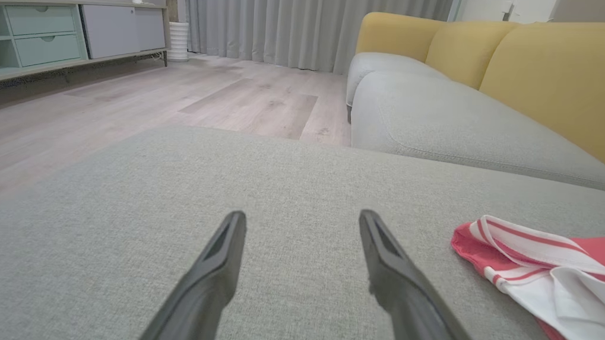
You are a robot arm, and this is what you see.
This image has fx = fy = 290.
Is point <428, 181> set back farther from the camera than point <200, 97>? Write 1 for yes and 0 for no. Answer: 0
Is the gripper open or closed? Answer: The gripper is open.
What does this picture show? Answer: A two-fingered gripper is held over a grey upholstered surface in a living room, with a crumpled red and white cloth at the right.
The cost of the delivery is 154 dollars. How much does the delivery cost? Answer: The delivery costs 154 dollars.
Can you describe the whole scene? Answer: Two dark gripper fingers reach over a grey fabric surface, where a red and white cloth lies near the right edge. Behind it is a sofa with grey seats and yellow backs, standing on a light wood-look floor. A low cabinet, a white pot and grey curtains are in the background.
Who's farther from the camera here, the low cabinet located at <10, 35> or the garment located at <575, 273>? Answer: The low cabinet
